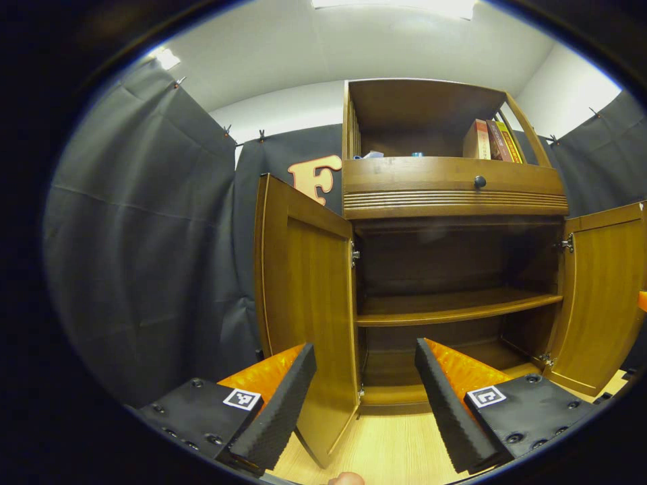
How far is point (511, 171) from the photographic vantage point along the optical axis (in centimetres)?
32.9

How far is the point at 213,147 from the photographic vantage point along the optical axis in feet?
2.855

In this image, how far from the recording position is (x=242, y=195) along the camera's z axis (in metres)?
1.048

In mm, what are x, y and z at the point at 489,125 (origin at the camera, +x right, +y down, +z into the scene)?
(545, -473, 469)

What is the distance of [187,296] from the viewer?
67.0 cm

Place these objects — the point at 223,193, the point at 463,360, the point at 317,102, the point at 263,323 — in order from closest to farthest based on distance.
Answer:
the point at 463,360 → the point at 263,323 → the point at 223,193 → the point at 317,102

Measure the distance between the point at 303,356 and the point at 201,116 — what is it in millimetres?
1098

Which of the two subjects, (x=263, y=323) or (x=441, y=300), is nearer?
(x=263, y=323)

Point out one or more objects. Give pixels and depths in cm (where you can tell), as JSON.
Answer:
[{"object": "shoe cabinet", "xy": [450, 201], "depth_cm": 36.5}, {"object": "pale wood floor", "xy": [396, 448]}, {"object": "dark cloth wall", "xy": [147, 256]}, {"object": "dark knob", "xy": [479, 181], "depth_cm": 33.9}]

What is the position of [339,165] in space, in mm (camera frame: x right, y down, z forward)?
(67, -430, 995)

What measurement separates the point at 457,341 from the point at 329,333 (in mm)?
675

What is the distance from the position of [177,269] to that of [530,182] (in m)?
1.106

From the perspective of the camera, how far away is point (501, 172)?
0.337 metres

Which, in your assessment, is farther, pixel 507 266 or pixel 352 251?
pixel 507 266

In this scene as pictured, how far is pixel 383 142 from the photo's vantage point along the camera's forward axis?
31.01 inches

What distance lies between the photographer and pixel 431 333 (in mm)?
664

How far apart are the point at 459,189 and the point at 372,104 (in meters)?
0.565

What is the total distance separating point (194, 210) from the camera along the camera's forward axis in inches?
30.22
